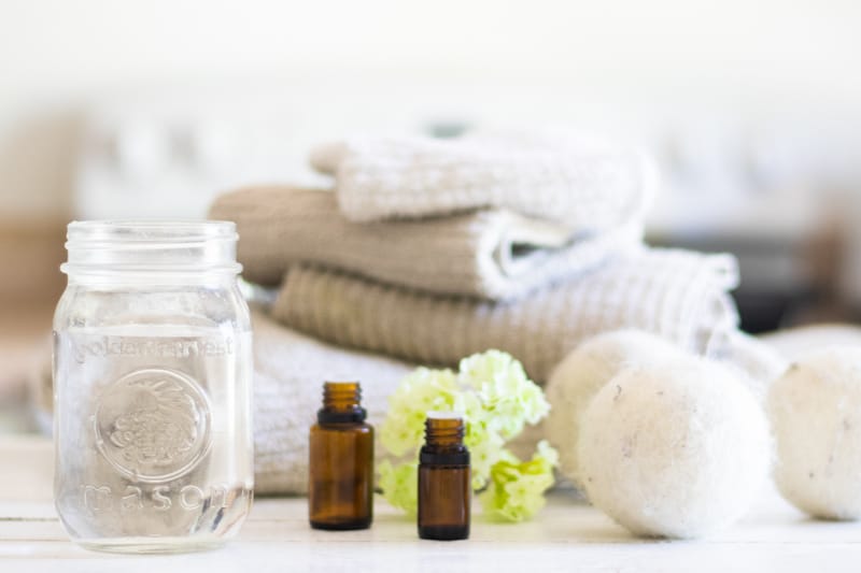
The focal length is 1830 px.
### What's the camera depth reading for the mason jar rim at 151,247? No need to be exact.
It's about 716 mm away.

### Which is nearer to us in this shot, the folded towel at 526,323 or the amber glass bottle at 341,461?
The amber glass bottle, by the look of it.

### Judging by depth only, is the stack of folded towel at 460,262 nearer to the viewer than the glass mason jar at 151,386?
No

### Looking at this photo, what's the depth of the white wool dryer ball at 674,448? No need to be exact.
719 mm, roughly.

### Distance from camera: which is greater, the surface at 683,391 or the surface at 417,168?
It would be the surface at 417,168.

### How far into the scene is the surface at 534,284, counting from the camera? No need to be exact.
922 mm or so.

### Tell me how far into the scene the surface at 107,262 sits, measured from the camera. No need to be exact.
It's roughly 717 mm from the lens.

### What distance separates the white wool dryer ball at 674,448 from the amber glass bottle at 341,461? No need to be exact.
Looks like 140 mm.

